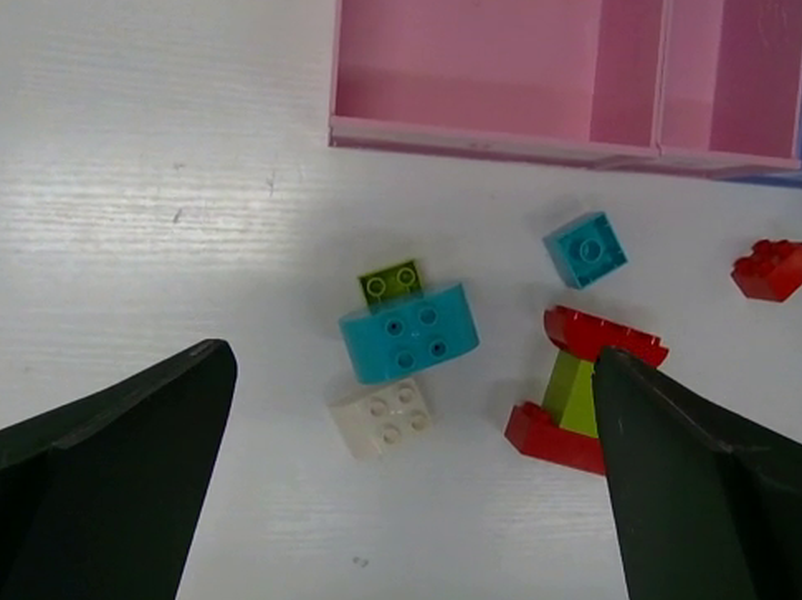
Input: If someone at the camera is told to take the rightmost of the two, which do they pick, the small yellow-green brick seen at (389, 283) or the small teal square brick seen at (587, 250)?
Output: the small teal square brick
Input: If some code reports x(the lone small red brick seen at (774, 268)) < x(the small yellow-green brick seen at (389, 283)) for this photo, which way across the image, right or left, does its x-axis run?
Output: left
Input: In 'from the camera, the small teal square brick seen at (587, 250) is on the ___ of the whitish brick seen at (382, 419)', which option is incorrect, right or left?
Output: left
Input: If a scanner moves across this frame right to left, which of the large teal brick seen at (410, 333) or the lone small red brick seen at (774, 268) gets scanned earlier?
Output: the lone small red brick
